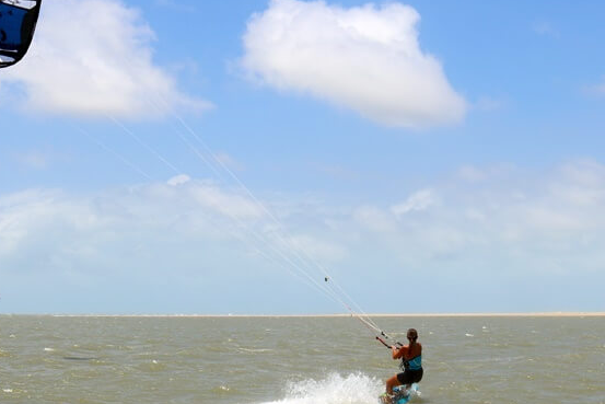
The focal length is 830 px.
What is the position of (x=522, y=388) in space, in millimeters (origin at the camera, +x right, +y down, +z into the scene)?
(5704, 4861, 21696)

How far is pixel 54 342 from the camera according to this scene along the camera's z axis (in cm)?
4811

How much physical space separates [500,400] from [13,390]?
38.6 feet

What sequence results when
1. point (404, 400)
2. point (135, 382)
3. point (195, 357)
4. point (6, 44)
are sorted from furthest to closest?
point (195, 357) > point (135, 382) > point (404, 400) > point (6, 44)

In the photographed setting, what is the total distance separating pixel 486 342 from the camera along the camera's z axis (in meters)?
51.4

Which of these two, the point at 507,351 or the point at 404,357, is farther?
the point at 507,351

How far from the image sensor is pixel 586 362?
1231 inches

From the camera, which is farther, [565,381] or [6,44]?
[565,381]

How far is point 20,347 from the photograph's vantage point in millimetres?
40336

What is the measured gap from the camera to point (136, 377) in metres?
24.1

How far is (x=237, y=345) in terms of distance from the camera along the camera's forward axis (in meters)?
46.5

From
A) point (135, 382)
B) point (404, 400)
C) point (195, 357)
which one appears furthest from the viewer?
point (195, 357)

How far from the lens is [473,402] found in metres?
18.7

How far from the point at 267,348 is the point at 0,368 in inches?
705

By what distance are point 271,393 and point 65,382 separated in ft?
19.9

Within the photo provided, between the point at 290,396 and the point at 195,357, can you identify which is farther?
the point at 195,357

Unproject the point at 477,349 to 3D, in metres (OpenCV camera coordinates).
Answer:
(8.78, 7.48, 41.94)

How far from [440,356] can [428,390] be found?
51.9ft

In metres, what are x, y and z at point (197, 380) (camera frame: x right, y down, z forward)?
(-3.03, 5.15, 23.46)

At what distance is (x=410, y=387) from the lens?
735 inches

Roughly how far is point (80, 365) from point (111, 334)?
3898 cm

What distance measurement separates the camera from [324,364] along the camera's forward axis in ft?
105

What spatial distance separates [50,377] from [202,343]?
996 inches
